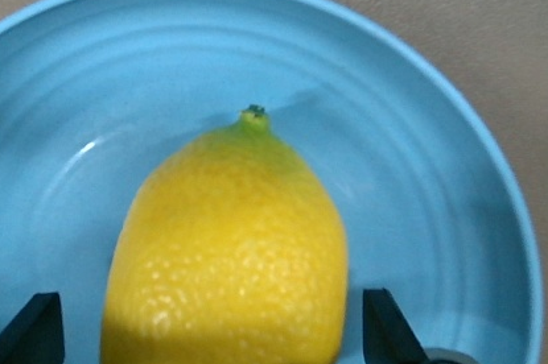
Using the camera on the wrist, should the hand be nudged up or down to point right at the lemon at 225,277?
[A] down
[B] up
[B]
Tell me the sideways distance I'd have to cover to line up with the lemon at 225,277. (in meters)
Right by 0.006m
